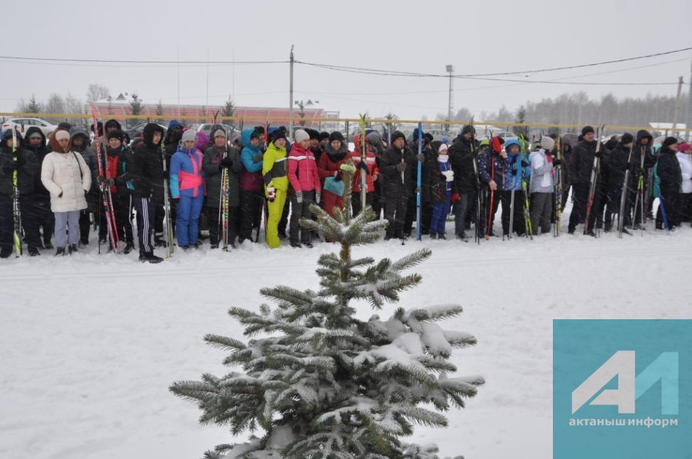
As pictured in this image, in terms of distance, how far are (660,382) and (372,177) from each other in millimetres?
6629

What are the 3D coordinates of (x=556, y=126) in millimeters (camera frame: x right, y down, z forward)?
(5717, -2791, 16109)

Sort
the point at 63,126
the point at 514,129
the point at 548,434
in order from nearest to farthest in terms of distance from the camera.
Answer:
the point at 548,434
the point at 63,126
the point at 514,129

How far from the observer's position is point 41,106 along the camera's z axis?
53917mm

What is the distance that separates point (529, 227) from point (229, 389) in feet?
34.5

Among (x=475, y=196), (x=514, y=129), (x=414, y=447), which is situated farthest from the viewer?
(x=514, y=129)

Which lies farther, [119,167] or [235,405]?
[119,167]

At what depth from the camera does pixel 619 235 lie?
39.9 ft

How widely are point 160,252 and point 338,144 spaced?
364 centimetres

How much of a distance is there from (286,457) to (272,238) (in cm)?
824

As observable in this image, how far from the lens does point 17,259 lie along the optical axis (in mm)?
9125

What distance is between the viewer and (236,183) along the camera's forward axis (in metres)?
10.3

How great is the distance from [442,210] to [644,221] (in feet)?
16.6

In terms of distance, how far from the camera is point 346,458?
2.09 m

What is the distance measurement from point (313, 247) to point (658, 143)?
1235 centimetres

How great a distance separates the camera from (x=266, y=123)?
38.4 feet

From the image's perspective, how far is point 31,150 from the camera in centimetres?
953

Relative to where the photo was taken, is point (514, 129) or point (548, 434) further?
point (514, 129)

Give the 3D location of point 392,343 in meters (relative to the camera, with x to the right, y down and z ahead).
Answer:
(0.18, 0.45, 2.34)

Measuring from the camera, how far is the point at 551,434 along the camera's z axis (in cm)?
454

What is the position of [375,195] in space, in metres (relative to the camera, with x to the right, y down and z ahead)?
(0.57, -0.67, 11.70)

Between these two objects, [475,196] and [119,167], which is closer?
[119,167]

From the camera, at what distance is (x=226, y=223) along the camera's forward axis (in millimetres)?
10078
